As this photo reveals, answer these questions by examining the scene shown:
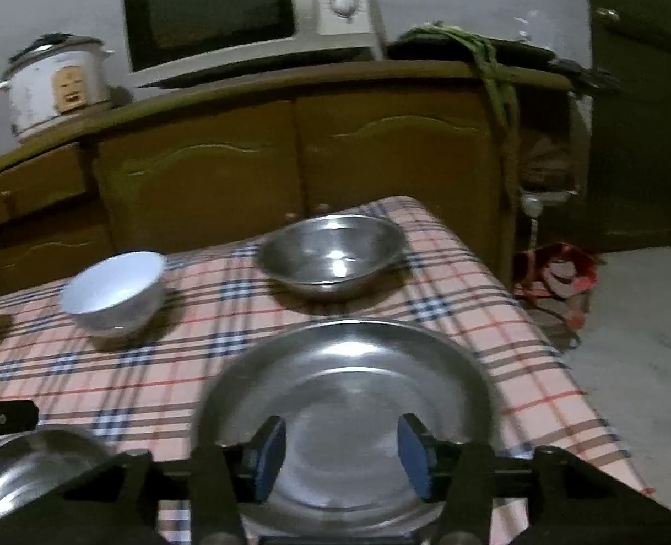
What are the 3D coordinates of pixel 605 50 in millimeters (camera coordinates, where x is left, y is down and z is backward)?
(-871, -771, -989)

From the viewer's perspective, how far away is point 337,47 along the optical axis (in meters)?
0.636

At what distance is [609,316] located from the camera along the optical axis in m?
1.006

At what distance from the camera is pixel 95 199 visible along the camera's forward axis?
2.140 ft

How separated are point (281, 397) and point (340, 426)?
0.170 feet

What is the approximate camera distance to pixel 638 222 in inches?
51.18

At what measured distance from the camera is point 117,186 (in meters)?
0.643

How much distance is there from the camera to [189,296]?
449 millimetres

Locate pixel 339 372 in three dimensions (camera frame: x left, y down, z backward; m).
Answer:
(-0.003, 0.076, -0.306)

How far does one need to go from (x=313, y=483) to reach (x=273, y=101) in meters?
0.563

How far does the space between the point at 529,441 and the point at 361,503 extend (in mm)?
113

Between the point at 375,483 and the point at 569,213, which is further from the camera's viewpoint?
the point at 569,213

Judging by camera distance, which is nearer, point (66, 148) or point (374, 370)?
point (374, 370)

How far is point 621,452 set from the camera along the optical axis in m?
0.197

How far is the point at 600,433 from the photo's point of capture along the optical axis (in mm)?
214

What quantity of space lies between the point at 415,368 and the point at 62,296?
1.161ft

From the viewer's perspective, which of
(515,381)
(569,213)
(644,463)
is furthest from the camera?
(569,213)

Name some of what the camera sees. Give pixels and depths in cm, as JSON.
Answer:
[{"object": "rice cooker", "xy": [57, 83], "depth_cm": 66.7}, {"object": "microwave", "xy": [239, 6], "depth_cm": 59.2}, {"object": "door", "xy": [647, 105], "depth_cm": 108.7}]
